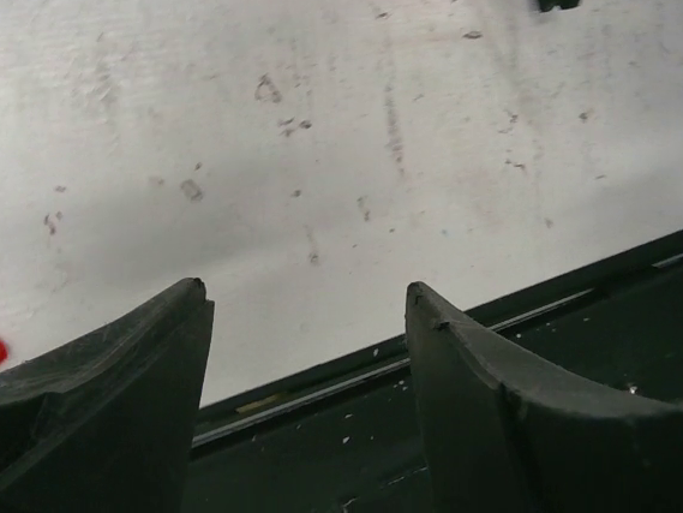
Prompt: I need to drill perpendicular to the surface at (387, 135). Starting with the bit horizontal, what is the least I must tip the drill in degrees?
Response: 90

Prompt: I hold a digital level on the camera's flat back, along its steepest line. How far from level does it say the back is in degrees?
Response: 26

